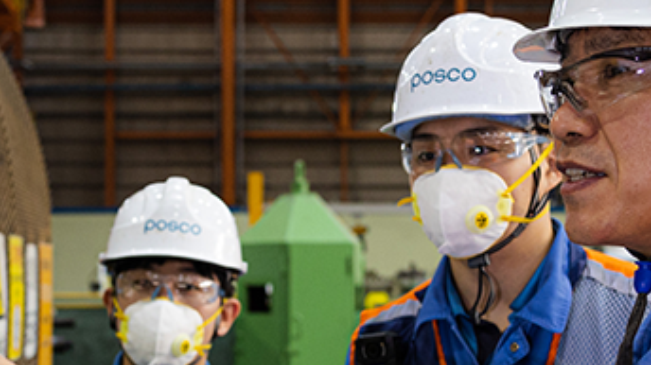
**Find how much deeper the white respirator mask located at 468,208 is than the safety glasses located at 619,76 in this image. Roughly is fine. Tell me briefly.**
Estimated 0.6 m.

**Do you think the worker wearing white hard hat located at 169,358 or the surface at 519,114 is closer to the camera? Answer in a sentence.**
I'd say the surface at 519,114.

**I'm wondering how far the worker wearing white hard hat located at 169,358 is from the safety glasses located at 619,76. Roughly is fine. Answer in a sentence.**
It's about 1.0 m.

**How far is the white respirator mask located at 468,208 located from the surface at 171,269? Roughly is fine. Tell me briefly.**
Straight line: 0.6 m.

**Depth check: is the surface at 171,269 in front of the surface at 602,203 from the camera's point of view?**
No.

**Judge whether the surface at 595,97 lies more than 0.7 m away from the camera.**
Yes.

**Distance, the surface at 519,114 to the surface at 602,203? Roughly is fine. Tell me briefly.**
Roughly 0.7 m.

